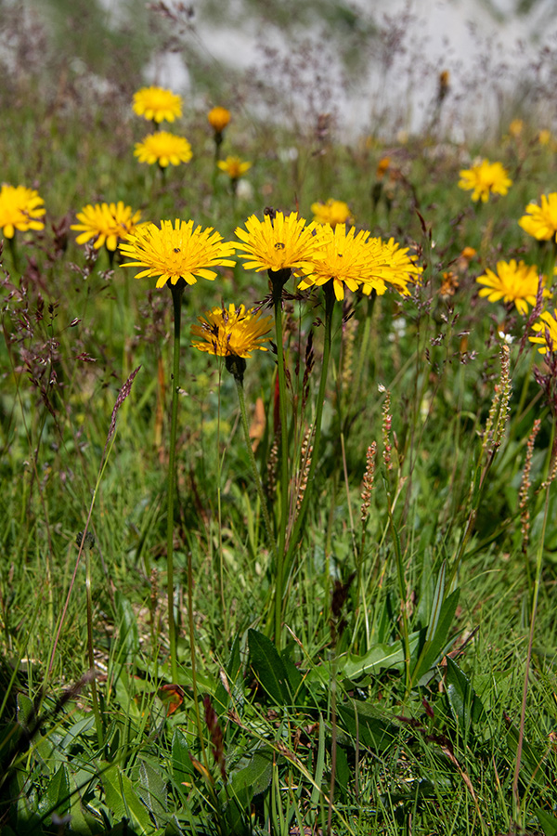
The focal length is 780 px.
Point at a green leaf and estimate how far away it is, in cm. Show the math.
Location: (438, 636)
Endpoints: (418, 683), (457, 589)
Apparent size = sqrt((457 - 418)**2 + (683 - 589)**2) = 102 px
True size ~ 3.5 cm
Distance = focal length * true size / apparent size = 780 * 3.5 / 102 = 26.8 cm
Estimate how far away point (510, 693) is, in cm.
27.9
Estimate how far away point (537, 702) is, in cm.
27.1
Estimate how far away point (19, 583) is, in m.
0.309
